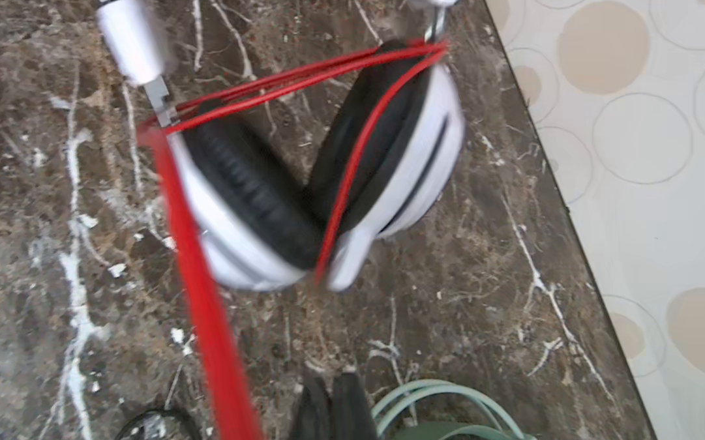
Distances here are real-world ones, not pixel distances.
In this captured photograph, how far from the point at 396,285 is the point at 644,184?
13.38 inches

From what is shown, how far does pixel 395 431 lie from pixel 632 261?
0.379 m

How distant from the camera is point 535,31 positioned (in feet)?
1.893

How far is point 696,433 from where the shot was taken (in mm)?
597

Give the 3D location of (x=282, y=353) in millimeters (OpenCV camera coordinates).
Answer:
(-58, 98, 374)

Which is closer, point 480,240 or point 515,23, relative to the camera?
point 480,240

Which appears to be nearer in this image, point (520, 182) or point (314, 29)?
point (314, 29)

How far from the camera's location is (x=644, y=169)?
539 millimetres

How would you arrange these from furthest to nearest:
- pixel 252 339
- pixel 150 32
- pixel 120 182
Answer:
pixel 252 339
pixel 120 182
pixel 150 32

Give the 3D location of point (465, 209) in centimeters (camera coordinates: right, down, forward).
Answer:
(12.4, -1.4, 49.9)

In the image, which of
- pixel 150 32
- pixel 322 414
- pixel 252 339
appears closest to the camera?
pixel 322 414

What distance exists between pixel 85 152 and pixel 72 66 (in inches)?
2.60

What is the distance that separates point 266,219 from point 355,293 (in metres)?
0.243

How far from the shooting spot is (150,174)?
1.100ft

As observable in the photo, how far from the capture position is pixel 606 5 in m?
0.504

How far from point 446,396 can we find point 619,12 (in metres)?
0.442

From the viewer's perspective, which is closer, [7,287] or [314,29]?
[7,287]

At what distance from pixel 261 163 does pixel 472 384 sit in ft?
1.192

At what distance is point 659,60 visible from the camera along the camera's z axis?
1.596 ft

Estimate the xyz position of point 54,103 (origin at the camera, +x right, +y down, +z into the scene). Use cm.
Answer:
(-22.2, -8.1, 30.7)

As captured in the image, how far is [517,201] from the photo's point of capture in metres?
0.544

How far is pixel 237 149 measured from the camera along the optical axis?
0.600 ft

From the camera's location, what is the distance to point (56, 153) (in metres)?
0.305
